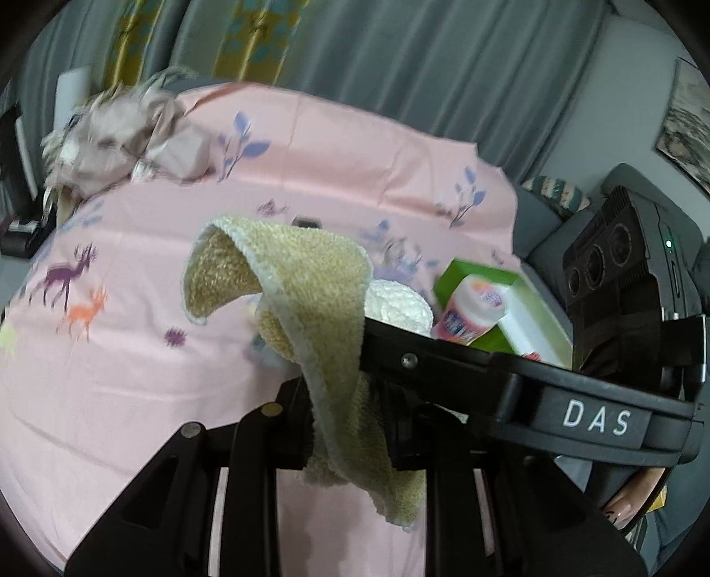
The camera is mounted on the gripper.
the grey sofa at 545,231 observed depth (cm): 84
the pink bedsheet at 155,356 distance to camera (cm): 20
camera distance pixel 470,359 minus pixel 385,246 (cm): -42
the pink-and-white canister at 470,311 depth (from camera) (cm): 27
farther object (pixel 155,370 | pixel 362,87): pixel 362,87
